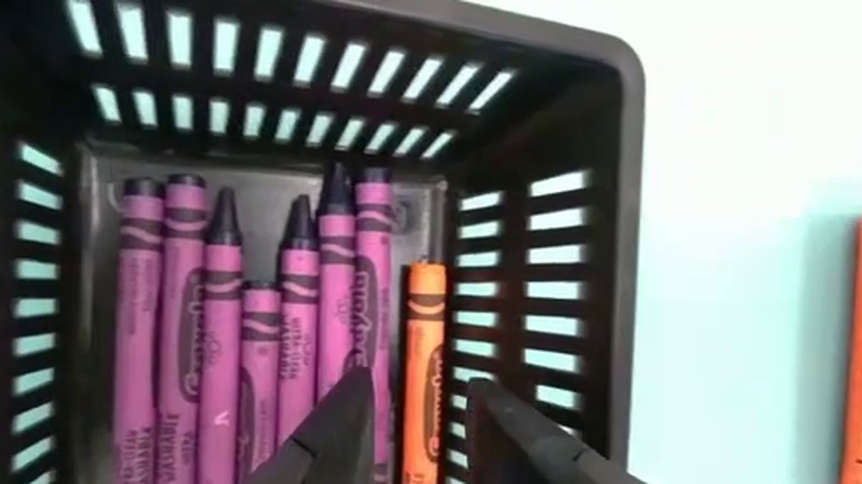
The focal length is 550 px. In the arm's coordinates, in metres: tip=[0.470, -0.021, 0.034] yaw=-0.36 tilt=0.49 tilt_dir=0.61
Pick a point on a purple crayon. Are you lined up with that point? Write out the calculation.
Purple crayon: pixel (139, 223)
Going straight down, the gripper lands at: (377, 385)
Offset right in the image ≈ -0.057 m
Offset up in the image ≈ 0.038 m
Image right, in the arm's axes = (cos(yaw), sin(yaw)) = (cos(-0.36), sin(-0.36)) = (0.936, -0.352)
Image up, in the arm's axes = (-sin(yaw), cos(yaw)) = (0.352, 0.936)
Move = offset right × image right + offset up × image up = -0.057 × (0.936, -0.352) + 0.038 × (0.352, 0.936) = (-0.040, 0.056) m
New position = tip + move = (0.470, -0.021) + (-0.040, 0.056) = (0.430, 0.035) m
Length of the move = √((-0.040)² + 0.056²) = 0.069 m
Lined up (within 0.02 m)? 0.069 ≥ 0.02, so no
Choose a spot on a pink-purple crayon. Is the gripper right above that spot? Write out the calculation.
Pink-purple crayon: pixel (223, 255)
Going straight down, the gripper lands at: (377, 385)
Offset right in the image ≈ -0.039 m
Offset up in the image ≈ 0.031 m
Image right, in the arm's axes = (cos(yaw), sin(yaw)) = (cos(-0.36), sin(-0.36)) = (0.936, -0.352)
Image up, in the arm's axes = (-sin(yaw), cos(yaw)) = (0.352, 0.936)
Move = offset right × image right + offset up × image up = -0.039 × (0.936, -0.352) + 0.031 × (0.352, 0.936) = (-0.026, 0.043) m
New position = tip + move = (0.470, -0.021) + (-0.026, 0.043) = (0.444, 0.022) m
Length of the move = √((-0.026)² + 0.043²) = 0.050 m
Lined up (within 0.02 m)? 0.050 ≥ 0.02, so no
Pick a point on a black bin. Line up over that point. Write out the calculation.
Black bin: pixel (498, 153)
Going straight down, the gripper lands at: (377, 385)
Offset right in the image ≈ 0.024 m
Offset up in the image ≈ 0.056 m
Image right, in the arm's axes = (cos(yaw), sin(yaw)) = (cos(-0.36), sin(-0.36)) = (0.936, -0.352)
Image up, in the arm's axes = (-sin(yaw), cos(yaw)) = (0.352, 0.936)
Move = offset right × image right + offset up × image up = 0.024 × (0.936, -0.352) + 0.056 × (0.352, 0.936) = (0.042, 0.044) m
New position = tip + move = (0.470, -0.021) + (0.042, 0.044) = (0.512, 0.023) m
Length of the move = √(0.042² + 0.044²) = 0.061 m
Lined up already (within 0.02 m)? 0.061 ≥ 0.02, so no
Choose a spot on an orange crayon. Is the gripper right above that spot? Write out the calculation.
Orange crayon: pixel (426, 291)
Going straight down, the gripper lands at: (377, 385)
Offset right in the image ≈ 0.012 m
Offset up in the image ≈ 0.024 m
Image right, in the arm's axes = (cos(yaw), sin(yaw)) = (cos(-0.36), sin(-0.36)) = (0.936, -0.352)
Image up, in the arm's axes = (-sin(yaw), cos(yaw)) = (0.352, 0.936)
Move = offset right × image right + offset up × image up = 0.012 × (0.936, -0.352) + 0.024 × (0.352, 0.936) = (0.020, 0.018) m
New position = tip + move = (0.470, -0.021) + (0.020, 0.018) = (0.490, -0.003) m
Length of the move = √(0.020² + 0.018²) = 0.027 m
Lined up (within 0.02 m)? 0.027 ≥ 0.02, so no
